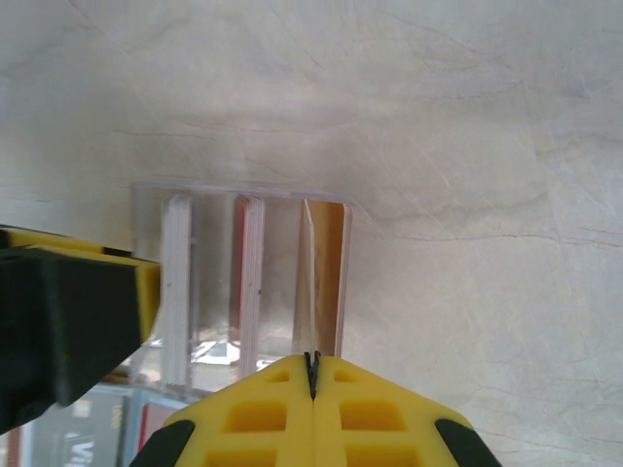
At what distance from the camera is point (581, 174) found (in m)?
0.197

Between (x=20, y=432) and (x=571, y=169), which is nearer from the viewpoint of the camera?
(x=571, y=169)

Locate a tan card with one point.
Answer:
(329, 282)

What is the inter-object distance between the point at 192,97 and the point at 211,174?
44 mm

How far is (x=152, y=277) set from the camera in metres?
0.171

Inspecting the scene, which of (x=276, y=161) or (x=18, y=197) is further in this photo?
(x=18, y=197)

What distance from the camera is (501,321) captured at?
0.211 metres

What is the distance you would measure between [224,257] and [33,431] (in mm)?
166

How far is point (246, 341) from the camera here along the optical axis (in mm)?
218

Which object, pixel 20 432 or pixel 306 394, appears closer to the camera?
pixel 306 394

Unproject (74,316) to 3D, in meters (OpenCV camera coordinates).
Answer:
(-0.085, 0.030, 0.139)

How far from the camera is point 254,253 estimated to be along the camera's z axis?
0.210 m

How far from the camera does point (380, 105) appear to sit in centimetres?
20.3

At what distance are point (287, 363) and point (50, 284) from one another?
9.8cm

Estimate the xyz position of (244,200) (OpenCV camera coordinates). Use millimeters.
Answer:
(-34, -19, 212)

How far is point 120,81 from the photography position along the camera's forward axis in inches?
8.53

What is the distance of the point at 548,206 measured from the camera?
0.658 feet

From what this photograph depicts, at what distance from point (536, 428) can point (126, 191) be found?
27.5 cm
